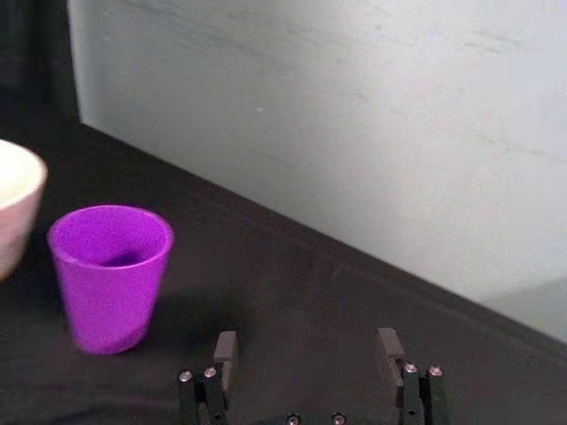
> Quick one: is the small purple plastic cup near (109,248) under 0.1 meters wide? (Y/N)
Y
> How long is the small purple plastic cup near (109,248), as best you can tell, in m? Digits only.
0.097
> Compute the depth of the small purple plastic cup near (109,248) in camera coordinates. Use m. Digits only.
0.237
